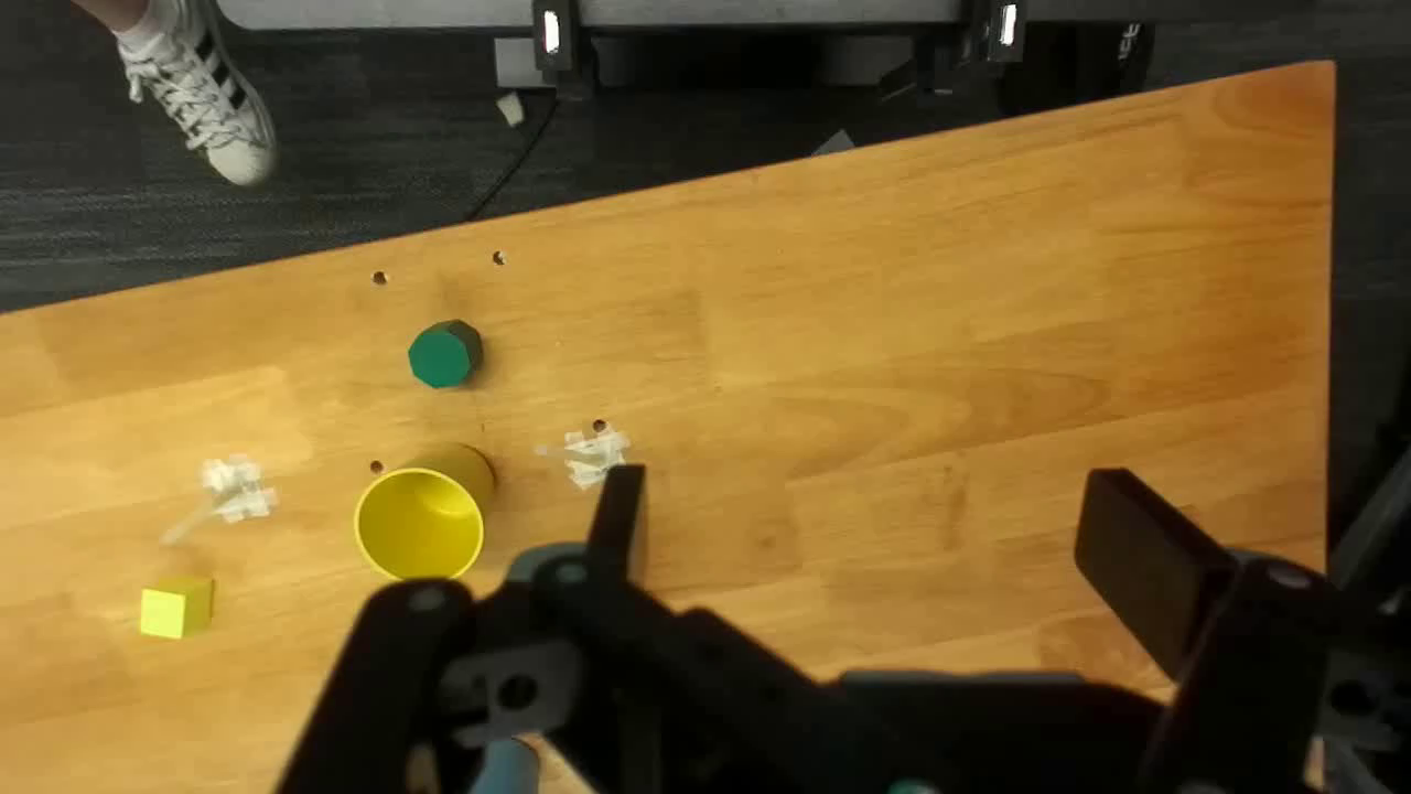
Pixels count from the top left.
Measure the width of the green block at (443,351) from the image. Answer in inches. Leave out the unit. 1.8
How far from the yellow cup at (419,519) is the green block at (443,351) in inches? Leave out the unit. 5.0
